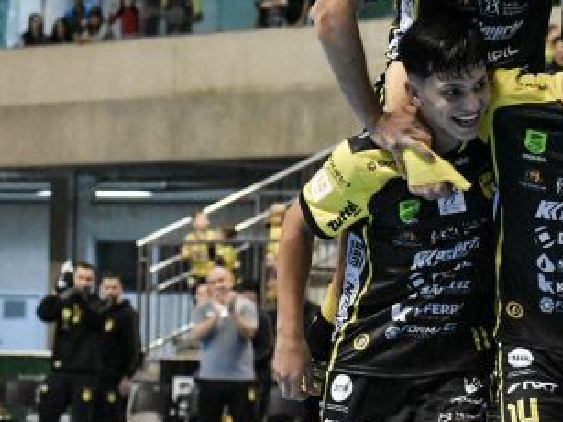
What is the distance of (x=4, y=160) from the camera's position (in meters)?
40.0

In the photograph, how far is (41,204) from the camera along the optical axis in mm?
43575

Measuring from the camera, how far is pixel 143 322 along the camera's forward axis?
3047 centimetres

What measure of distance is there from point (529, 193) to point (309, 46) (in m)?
27.7

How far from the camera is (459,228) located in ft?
27.0

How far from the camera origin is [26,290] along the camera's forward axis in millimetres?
42708

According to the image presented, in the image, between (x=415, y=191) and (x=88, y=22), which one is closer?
(x=415, y=191)

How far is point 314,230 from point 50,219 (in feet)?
113

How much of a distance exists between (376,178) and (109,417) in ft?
50.5

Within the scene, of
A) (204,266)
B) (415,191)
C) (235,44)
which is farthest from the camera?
(235,44)

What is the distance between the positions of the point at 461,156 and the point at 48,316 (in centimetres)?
1616

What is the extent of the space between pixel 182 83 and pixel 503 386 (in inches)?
1174

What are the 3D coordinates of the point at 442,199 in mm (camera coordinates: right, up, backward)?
(546, 40, -8104)

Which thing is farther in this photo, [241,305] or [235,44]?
[235,44]

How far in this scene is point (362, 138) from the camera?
8.37 m

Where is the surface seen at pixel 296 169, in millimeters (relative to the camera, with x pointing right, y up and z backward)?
(192, 541, -31493)

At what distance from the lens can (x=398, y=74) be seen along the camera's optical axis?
325 inches

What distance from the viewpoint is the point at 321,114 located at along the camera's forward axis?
3555 centimetres

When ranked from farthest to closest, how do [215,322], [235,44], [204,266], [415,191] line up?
[235,44], [204,266], [215,322], [415,191]

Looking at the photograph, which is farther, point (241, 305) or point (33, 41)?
point (33, 41)

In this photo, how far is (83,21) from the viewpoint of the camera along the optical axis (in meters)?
39.5

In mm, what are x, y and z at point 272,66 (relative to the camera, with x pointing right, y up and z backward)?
(-141, 2185, -36419)

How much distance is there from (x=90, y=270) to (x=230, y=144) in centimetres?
1382
